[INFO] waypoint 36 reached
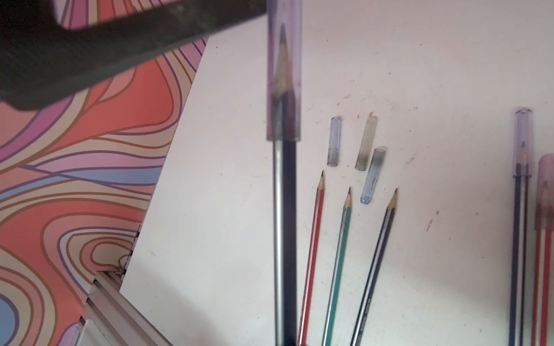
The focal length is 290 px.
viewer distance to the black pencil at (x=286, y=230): 3 in
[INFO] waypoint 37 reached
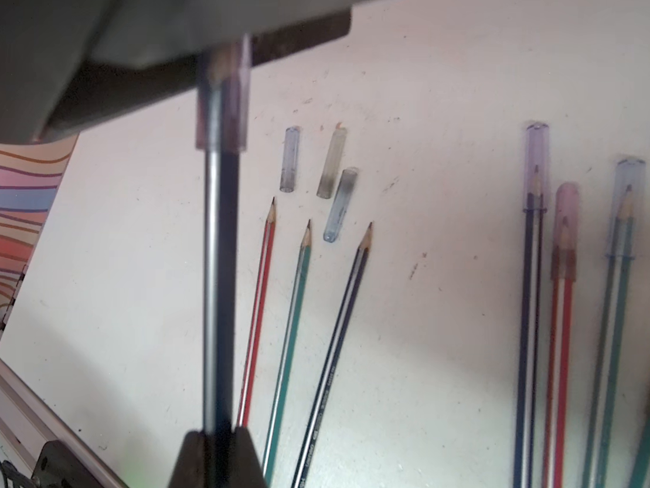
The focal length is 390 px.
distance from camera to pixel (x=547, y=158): 10 in
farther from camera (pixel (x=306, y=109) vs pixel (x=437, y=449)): pixel (x=306, y=109)
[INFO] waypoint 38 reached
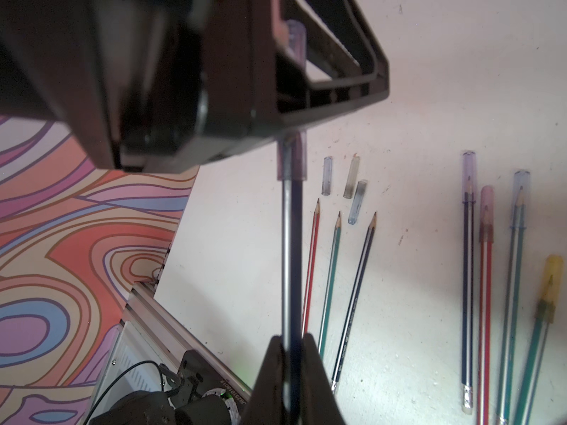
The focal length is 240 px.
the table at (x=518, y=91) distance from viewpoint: 9 in
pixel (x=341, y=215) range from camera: 11 in
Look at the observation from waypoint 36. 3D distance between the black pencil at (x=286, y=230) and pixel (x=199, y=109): 15 in
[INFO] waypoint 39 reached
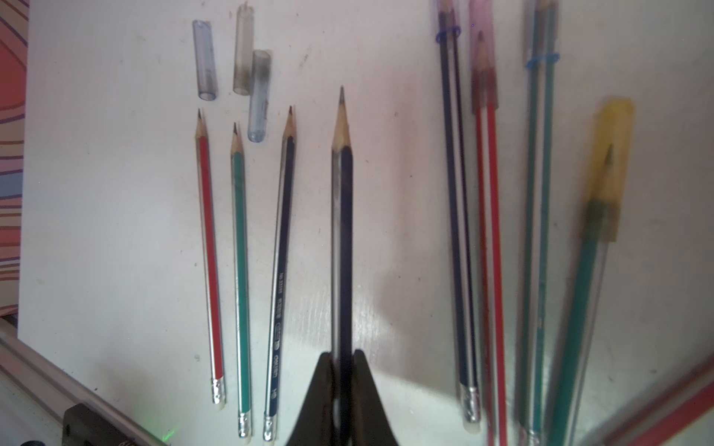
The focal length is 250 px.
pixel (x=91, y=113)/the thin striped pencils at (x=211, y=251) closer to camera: the thin striped pencils at (x=211, y=251)
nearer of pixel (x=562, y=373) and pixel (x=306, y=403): pixel (x=306, y=403)
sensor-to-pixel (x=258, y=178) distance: 6 in
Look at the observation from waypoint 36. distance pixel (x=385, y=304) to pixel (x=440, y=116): 6 in
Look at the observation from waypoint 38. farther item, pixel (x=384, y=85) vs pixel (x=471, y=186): pixel (x=471, y=186)
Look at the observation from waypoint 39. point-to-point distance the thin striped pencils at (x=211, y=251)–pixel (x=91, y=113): 7 in
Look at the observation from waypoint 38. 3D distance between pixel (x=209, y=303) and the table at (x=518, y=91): 17 in
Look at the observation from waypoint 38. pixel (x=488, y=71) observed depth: 9 in
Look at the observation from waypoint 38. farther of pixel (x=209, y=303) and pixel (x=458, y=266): pixel (x=209, y=303)
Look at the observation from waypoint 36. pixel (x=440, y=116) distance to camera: 10 in
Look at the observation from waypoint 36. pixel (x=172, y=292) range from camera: 15 in
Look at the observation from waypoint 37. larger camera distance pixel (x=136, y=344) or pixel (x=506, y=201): pixel (x=136, y=344)
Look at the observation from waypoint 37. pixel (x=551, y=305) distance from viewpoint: 10 in
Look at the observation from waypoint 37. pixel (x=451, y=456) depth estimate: 9 in
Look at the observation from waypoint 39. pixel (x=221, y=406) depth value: 7 in
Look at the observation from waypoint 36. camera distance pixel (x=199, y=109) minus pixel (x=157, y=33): 14 in
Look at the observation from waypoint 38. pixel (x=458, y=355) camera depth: 8 in
